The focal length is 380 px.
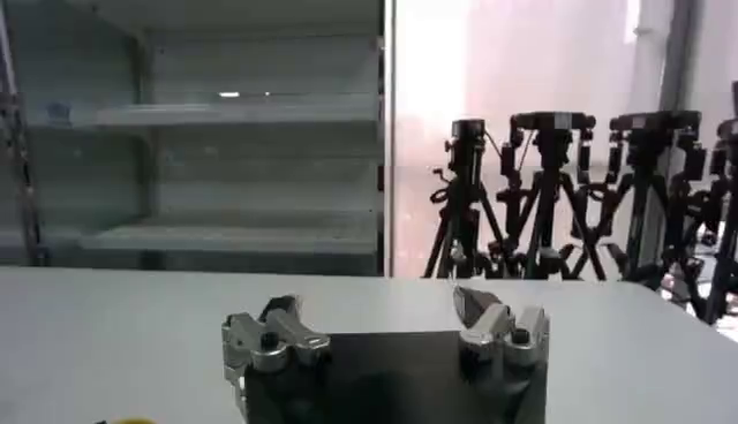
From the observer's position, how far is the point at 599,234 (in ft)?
4.200

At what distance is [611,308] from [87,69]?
1.502 m

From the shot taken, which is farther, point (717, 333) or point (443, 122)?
point (443, 122)

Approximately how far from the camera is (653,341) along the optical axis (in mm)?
407

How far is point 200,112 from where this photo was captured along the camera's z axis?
1.036 metres

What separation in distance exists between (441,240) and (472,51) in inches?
28.96

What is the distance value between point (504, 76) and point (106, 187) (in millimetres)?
1482

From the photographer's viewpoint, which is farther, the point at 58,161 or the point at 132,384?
the point at 58,161

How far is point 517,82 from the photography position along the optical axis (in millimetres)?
1479

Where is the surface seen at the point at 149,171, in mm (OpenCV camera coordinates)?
(-853, -183, 1442)

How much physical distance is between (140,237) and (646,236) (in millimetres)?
1523

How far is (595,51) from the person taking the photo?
57.61 inches

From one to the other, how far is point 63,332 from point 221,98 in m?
1.152

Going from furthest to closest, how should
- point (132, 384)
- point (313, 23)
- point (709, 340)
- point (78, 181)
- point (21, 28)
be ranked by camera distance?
point (313, 23), point (78, 181), point (21, 28), point (709, 340), point (132, 384)

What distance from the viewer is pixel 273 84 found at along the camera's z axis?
1390 mm

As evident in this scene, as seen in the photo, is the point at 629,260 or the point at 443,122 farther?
the point at 443,122

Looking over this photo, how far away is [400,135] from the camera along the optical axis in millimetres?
1433

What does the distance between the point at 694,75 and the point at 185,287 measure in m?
1.844

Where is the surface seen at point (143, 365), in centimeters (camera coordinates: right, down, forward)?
(-22.6, 14.4, 37.2)

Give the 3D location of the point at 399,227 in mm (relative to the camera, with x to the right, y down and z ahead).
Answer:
(97, 31, 1429)

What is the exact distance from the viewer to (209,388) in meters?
0.336

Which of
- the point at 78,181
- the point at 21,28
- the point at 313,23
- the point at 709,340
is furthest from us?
the point at 313,23

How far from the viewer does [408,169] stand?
1.428 m
